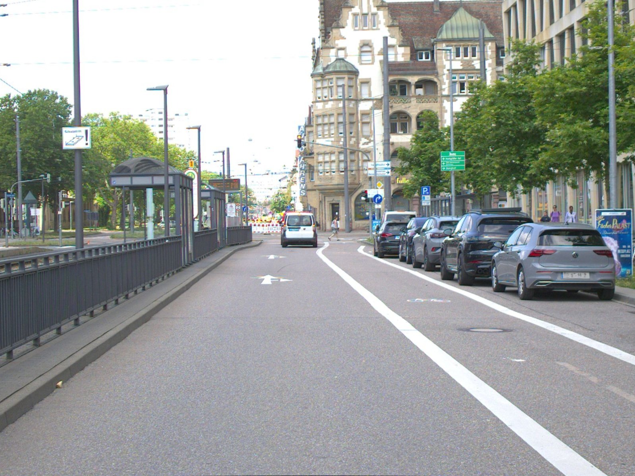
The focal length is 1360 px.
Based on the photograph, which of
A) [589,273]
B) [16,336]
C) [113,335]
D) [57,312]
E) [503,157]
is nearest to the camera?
[16,336]

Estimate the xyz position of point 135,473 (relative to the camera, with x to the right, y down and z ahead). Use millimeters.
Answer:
(-1096, 1415, 8195)

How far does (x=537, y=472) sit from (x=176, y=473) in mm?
2188

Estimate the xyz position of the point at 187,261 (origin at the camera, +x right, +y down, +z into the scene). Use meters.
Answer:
(-3.21, 0.59, 33.67)

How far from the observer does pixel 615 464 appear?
859 centimetres

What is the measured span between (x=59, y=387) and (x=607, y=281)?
15253 mm

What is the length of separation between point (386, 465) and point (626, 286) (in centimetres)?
1740

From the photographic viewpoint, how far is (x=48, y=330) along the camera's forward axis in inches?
569

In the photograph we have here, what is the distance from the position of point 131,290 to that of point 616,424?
12.8 m

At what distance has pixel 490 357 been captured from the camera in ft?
49.7

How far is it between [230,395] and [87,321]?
19.4 ft

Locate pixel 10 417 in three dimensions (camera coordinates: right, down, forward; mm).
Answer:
(-2178, 1269, 9648)

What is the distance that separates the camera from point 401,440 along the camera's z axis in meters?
9.45

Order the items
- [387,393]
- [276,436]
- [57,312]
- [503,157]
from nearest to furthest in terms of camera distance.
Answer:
[276,436]
[387,393]
[57,312]
[503,157]

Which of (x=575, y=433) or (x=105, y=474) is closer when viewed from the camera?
(x=105, y=474)

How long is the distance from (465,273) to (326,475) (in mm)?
25347

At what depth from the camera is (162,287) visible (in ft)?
89.8

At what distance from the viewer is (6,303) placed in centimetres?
1233

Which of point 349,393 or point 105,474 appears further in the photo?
point 349,393

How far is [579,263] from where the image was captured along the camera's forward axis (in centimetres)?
2486

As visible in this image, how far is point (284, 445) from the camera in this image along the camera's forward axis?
9206 millimetres

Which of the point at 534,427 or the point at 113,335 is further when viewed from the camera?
the point at 113,335

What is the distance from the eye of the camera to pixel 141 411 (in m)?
10.8
